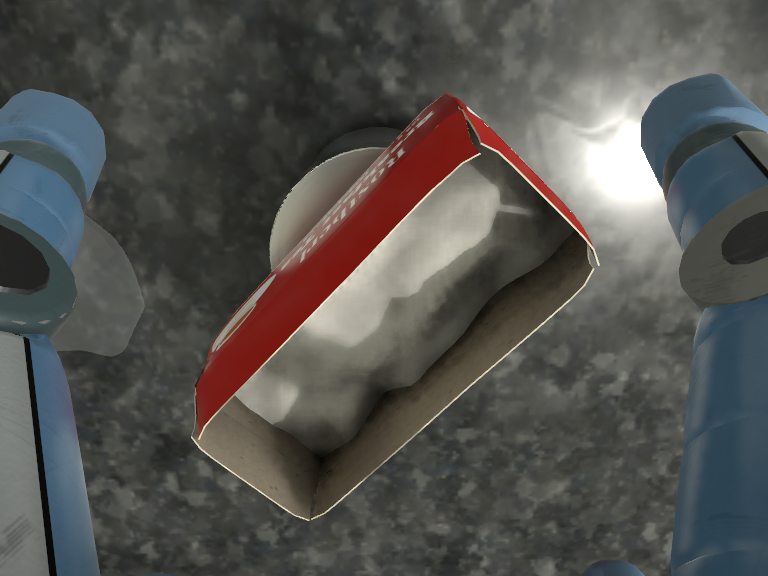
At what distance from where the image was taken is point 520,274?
220 millimetres

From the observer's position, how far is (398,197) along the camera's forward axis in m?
0.175

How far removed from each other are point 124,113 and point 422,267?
203 millimetres

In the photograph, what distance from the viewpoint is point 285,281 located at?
20.7cm

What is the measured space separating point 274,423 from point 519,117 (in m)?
0.205

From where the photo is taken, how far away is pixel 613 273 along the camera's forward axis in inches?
14.15

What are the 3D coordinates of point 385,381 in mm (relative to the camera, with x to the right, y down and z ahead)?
(1, 37, 238)

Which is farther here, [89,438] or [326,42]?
[89,438]

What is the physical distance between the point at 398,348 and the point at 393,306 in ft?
0.053

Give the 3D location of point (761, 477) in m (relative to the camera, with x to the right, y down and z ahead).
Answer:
(0.033, 0.017, 0.053)

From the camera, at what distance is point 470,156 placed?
0.160 metres

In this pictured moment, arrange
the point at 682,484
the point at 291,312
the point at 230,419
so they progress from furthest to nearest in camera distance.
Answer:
the point at 230,419, the point at 291,312, the point at 682,484

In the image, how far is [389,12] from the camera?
11.99 inches

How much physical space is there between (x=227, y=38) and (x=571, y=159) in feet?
0.634

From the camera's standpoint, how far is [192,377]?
0.381 m

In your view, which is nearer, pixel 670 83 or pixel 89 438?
pixel 670 83

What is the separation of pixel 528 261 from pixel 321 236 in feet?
0.242

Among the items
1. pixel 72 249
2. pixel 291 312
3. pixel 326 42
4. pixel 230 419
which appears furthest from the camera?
pixel 326 42

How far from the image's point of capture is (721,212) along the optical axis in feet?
0.274

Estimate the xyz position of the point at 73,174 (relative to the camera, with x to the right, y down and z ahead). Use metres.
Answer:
(-0.054, -0.020, 0.106)

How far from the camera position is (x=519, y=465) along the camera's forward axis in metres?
0.411

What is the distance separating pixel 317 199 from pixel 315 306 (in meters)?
0.080

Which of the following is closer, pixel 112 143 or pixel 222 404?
pixel 222 404
